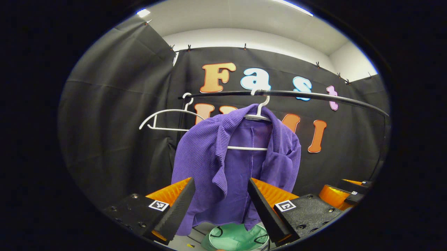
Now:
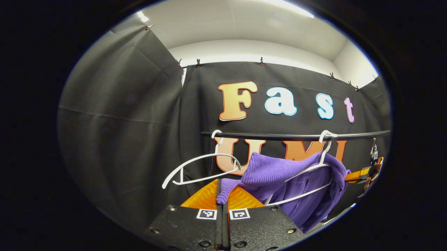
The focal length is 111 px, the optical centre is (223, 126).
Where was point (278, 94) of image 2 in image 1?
[255, 73]
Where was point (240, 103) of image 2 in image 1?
[219, 79]
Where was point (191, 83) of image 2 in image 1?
[180, 64]
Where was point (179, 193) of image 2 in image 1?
[162, 160]
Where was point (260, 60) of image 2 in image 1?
[244, 46]
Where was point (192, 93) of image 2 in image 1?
[180, 72]
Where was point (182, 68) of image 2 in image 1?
[174, 52]
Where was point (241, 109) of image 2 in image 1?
[219, 84]
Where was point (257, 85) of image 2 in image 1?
[237, 66]
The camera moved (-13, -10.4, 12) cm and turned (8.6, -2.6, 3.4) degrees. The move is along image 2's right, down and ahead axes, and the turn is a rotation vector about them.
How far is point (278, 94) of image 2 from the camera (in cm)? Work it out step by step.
Same point in image 1: (255, 73)
Lens distortion: too large to triangulate
Depth ≈ 67.6 cm
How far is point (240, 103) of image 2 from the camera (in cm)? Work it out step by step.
Same point in image 1: (219, 79)
Lens distortion: too large to triangulate
Depth ≈ 71.1 cm
